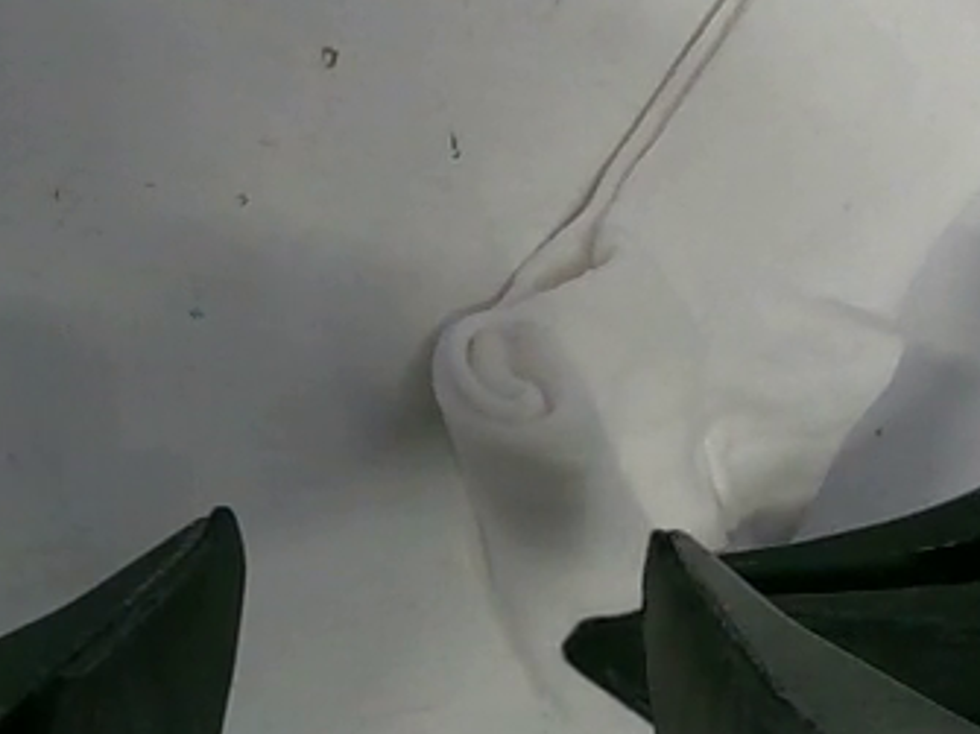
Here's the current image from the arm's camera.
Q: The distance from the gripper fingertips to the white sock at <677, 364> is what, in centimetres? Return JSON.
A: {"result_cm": 9.0}
